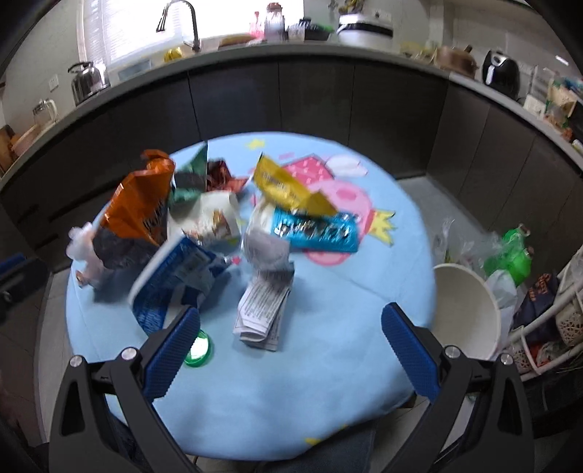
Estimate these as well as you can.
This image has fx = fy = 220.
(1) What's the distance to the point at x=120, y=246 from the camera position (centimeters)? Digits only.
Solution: 18
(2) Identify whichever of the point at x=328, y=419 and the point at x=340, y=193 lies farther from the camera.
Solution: point at x=340, y=193
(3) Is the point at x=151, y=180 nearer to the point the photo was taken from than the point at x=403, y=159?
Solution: yes
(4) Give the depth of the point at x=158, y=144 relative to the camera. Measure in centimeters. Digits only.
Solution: 71
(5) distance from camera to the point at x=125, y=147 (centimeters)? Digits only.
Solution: 65
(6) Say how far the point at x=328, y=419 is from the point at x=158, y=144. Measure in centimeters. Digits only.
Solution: 96
